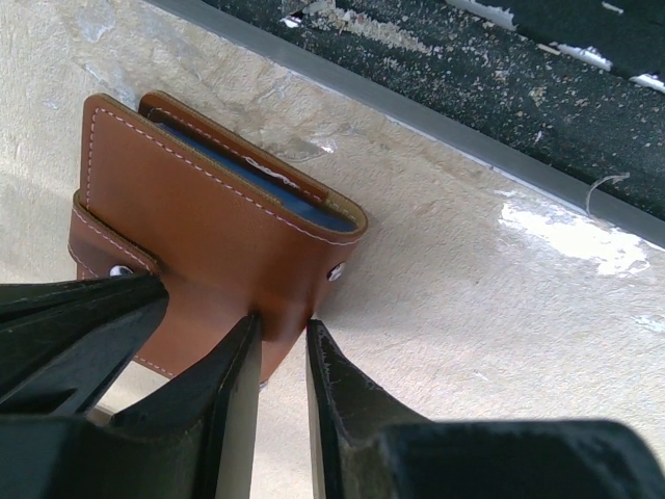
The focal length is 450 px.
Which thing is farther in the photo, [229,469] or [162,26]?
[162,26]

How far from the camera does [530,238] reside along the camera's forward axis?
115 mm

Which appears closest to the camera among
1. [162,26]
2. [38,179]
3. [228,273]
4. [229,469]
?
[229,469]

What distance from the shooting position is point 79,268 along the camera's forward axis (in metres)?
0.153

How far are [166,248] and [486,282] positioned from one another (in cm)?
9.4

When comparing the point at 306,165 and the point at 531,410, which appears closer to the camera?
the point at 306,165

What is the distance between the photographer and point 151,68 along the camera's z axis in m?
0.117

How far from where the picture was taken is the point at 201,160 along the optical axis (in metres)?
0.113

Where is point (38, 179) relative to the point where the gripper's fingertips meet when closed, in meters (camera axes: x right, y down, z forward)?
(-0.090, -0.051, 0.007)

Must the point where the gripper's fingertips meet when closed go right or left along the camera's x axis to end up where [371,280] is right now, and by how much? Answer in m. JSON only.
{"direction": "right", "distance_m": 0.028}

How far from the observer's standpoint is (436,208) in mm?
117

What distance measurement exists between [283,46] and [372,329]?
0.090 metres

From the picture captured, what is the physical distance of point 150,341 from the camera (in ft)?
0.546

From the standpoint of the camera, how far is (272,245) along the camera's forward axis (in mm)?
121

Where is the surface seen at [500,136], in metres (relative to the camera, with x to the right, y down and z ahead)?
(0.044, -0.030, 0.120)

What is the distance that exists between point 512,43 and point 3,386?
13.3cm

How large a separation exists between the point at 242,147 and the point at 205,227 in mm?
25

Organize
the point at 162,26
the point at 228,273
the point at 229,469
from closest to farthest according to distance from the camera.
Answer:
the point at 229,469 → the point at 162,26 → the point at 228,273

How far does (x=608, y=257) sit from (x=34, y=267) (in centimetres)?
21.2

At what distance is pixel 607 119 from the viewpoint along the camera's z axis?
0.363 feet

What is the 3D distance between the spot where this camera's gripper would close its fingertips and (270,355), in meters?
0.013

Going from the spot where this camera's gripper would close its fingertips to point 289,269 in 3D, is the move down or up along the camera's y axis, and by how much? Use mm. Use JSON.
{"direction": "up", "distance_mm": 20}

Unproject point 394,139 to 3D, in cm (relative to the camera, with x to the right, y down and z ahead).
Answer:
(1.5, -2.7, 11.0)

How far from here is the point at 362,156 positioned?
115mm

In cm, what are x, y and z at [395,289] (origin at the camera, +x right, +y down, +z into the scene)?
(1.9, 1.2, 13.7)

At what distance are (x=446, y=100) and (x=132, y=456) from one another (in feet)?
0.357

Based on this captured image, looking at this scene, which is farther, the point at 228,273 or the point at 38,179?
the point at 38,179
